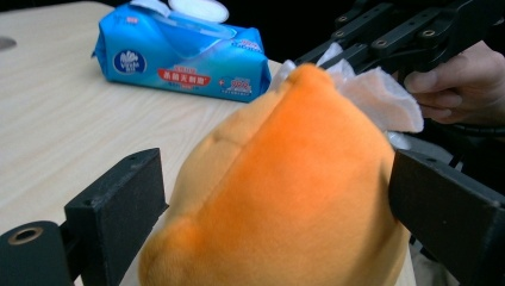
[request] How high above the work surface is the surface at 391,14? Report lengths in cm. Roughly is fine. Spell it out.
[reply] fifteen centimetres
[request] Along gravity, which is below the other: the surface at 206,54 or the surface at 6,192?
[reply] the surface at 6,192
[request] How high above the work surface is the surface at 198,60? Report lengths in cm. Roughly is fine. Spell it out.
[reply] five centimetres
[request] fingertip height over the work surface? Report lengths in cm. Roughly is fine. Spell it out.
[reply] ten centimetres
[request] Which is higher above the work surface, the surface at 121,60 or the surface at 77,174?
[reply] the surface at 121,60
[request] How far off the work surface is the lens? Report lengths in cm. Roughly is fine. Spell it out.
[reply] seventeen centimetres
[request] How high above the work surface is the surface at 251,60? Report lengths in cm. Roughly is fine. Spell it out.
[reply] six centimetres
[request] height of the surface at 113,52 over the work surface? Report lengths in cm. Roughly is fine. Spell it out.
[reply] four centimetres
